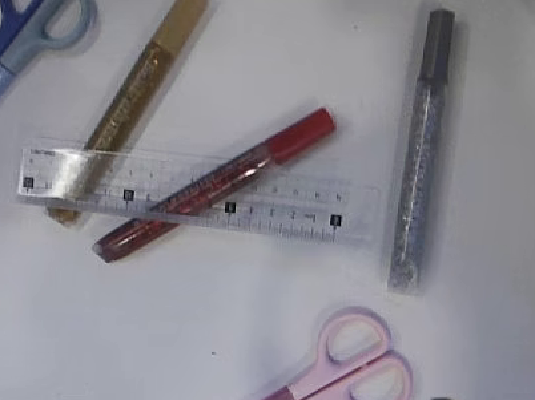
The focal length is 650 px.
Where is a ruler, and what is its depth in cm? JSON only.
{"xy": [285, 205], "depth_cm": 30.4}
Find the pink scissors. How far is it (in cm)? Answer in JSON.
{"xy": [326, 384], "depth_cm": 31.0}
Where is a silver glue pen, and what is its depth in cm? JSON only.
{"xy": [427, 112], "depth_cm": 30.2}
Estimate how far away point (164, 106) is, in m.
0.327
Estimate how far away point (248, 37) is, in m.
0.323
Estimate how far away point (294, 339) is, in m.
0.316
